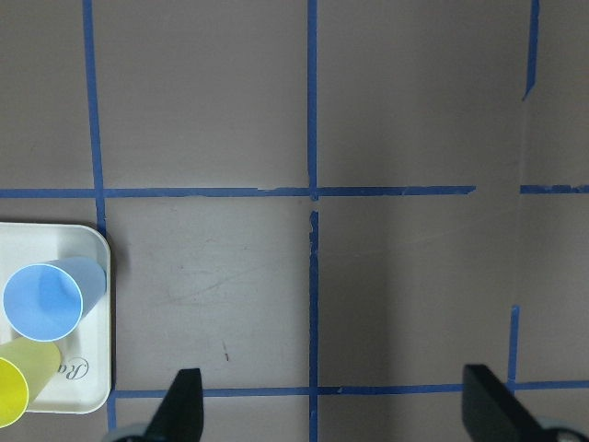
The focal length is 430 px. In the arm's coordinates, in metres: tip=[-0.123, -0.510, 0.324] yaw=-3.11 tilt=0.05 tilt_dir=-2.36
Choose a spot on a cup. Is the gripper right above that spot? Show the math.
Cup: at (50, 295)
Where the gripper would land: (300, 249)
Gap right in the image ≈ -0.274 m
Gap up in the image ≈ -0.038 m
Image right, in the arm's axes = (cos(yaw), sin(yaw)) = (cos(-3.11), sin(-3.11)) = (-1.000, -0.032)
Image up, in the arm's axes = (-sin(yaw), cos(yaw)) = (0.032, -1.000)
Move = gap right × image right + gap up × image up = -0.274 × (-1.000, -0.032) + (-0.038) × (0.032, -1.000) = (0.273, 0.047) m
New position = tip + move = (-0.123, -0.510) + (0.273, 0.047) = (0.150, -0.463) m
Distance to move = √(0.273² + 0.047²) = 0.277 m
Lined up (within 0.02 m)? 0.277 ≥ 0.02, so no
